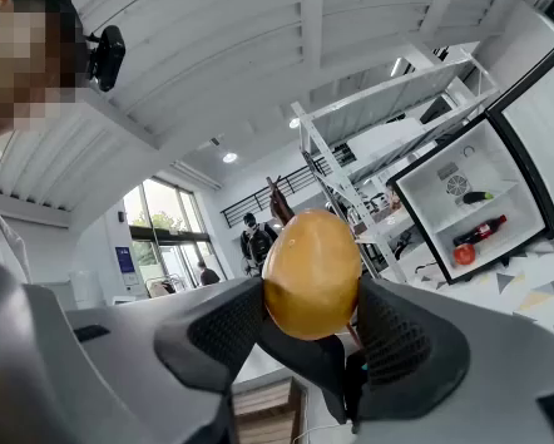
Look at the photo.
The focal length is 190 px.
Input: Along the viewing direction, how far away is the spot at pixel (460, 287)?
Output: approximately 47.9 cm
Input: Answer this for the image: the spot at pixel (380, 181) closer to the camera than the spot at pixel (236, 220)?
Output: yes
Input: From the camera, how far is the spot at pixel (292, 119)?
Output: approximately 544.9 cm
